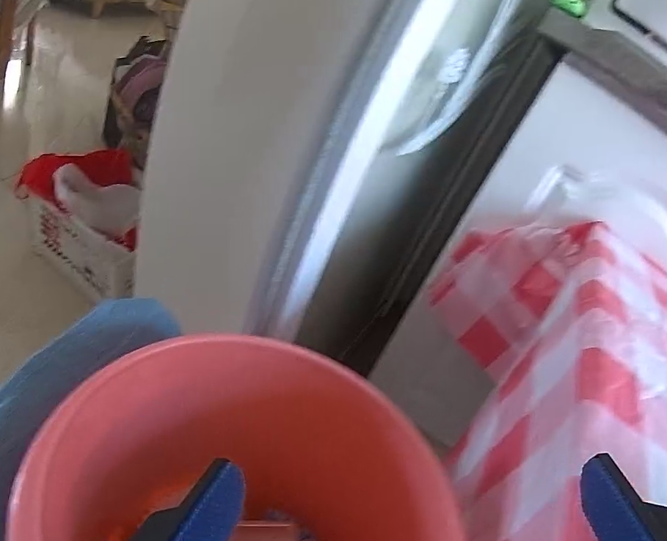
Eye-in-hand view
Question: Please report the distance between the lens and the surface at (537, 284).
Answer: ~51.8 centimeters

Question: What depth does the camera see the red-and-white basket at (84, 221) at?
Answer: ~81.4 centimeters

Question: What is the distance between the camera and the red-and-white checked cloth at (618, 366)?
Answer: ~24.1 centimeters

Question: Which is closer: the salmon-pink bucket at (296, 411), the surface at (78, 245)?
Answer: the salmon-pink bucket at (296, 411)

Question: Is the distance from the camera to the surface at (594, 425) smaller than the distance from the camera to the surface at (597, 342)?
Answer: yes

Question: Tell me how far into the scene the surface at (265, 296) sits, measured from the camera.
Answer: ~36.0 centimeters

